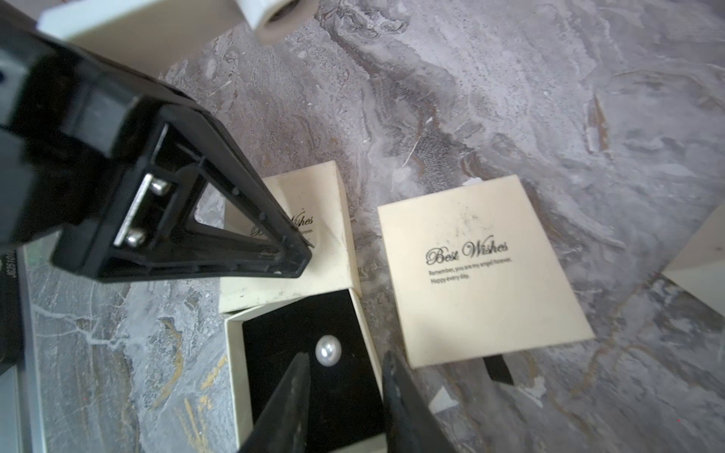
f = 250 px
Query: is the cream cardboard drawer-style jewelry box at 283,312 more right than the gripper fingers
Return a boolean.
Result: false
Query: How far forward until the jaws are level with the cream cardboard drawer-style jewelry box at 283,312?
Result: 1.9 in.
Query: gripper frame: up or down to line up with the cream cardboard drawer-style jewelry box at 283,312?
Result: Down.
